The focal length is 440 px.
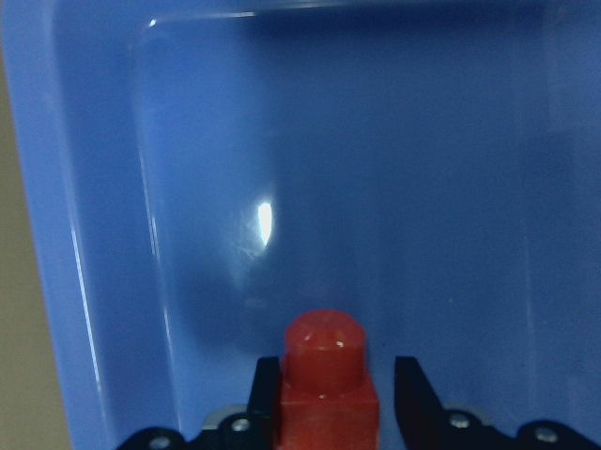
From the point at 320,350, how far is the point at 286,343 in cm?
1.3

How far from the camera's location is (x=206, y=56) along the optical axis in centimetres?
14.2

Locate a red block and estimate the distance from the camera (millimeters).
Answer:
[329,370], 133 millimeters

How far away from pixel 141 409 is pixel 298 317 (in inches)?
2.39

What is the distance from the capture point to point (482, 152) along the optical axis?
0.149m

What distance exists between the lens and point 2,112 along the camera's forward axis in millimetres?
145

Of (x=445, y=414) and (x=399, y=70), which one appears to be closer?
(x=445, y=414)

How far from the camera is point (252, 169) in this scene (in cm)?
15.0

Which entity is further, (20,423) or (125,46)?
(20,423)

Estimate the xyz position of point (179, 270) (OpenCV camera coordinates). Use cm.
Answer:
(-4.4, 1.6, 15.7)

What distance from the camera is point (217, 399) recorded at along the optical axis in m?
0.166

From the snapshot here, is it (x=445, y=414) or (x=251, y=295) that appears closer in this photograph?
(x=445, y=414)

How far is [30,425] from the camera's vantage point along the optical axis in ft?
0.547

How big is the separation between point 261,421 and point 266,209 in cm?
6.9

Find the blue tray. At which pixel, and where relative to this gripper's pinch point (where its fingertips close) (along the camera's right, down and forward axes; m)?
(377, 140), offset (0.013, -0.087, -0.012)

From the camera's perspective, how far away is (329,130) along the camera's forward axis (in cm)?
14.8

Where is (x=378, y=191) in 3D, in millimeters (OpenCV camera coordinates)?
(26, -12, 152)

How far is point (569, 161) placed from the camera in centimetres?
15.0

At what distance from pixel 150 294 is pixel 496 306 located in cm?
12.4
